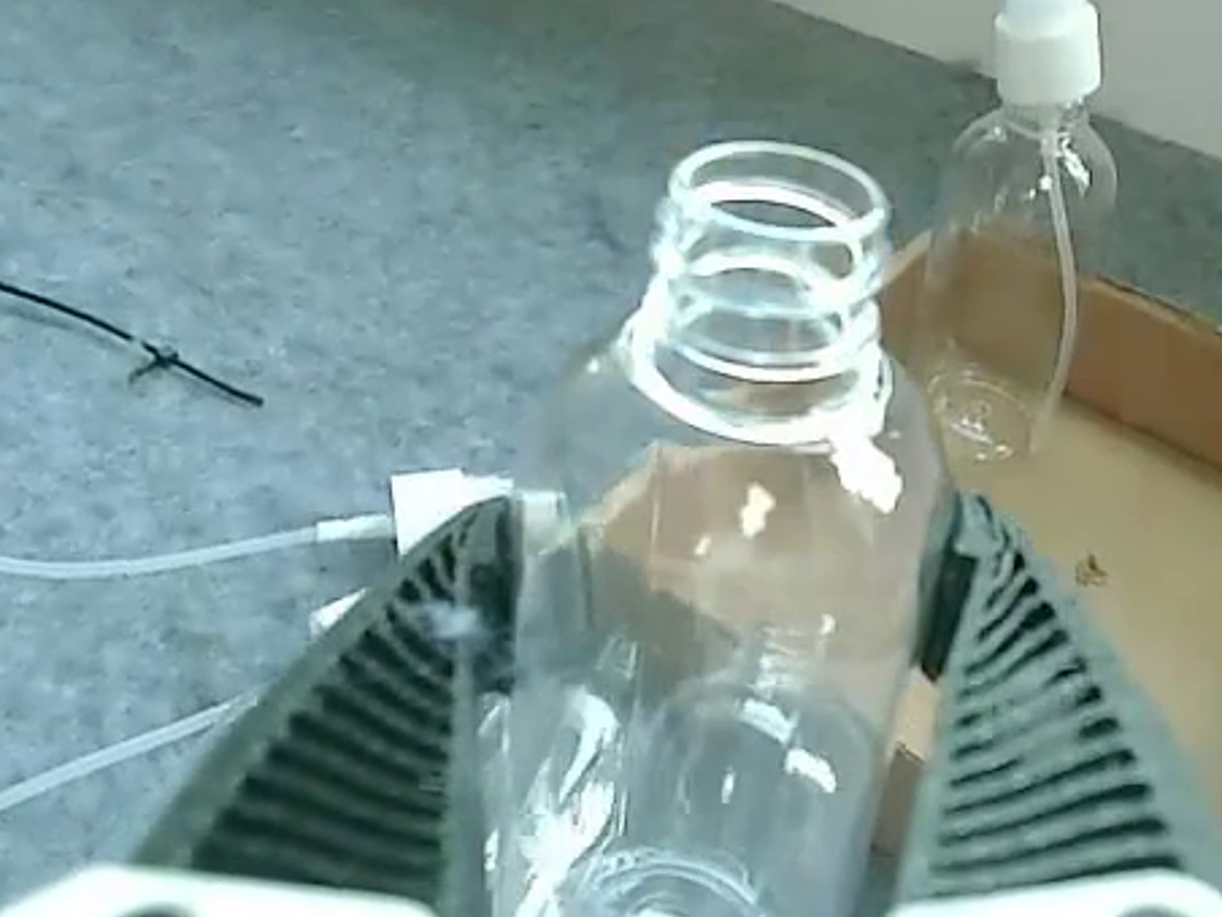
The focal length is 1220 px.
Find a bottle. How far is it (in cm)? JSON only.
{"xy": [736, 485], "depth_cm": 10.9}
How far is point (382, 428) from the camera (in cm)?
32.7
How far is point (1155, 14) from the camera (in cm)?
45.9
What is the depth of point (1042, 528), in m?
0.31
